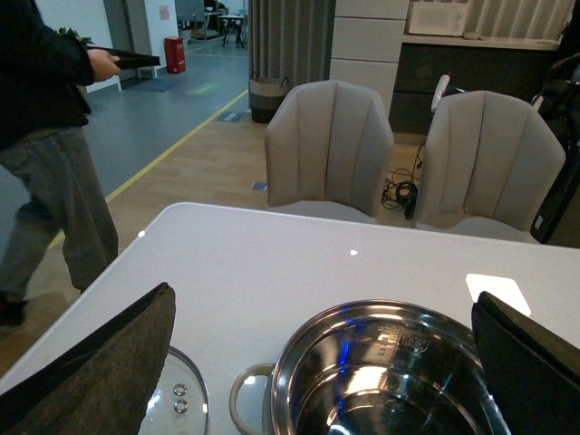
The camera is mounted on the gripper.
Query: What's the camera's distance to point (x=216, y=240)?
Result: Approximately 74.5 centimetres
Query: what depth is the person at (x=45, y=145) at
Result: Approximately 108.6 centimetres
Query: depth of point (x=24, y=411)
Result: Approximately 5.7 centimetres
